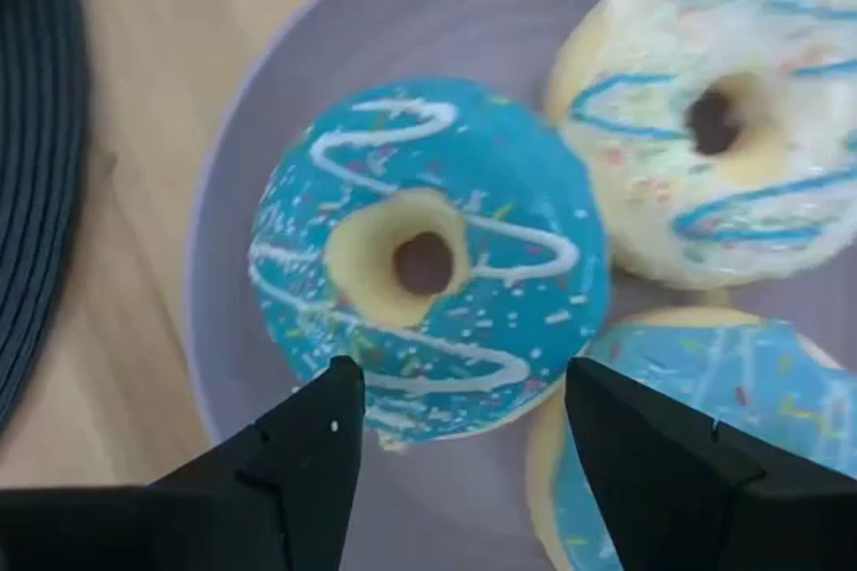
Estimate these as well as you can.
Prompt: Which way do you tap the blue donut at [464, 370], right or left in this view, to close the gap between it and the white donut at [735, 208]?
Response: right

Prompt: Hauling the white donut at [735, 208] over to the blue donut at [464, 370], which side of the white donut at [735, 208] is the trailing side, right or left?
Response: right

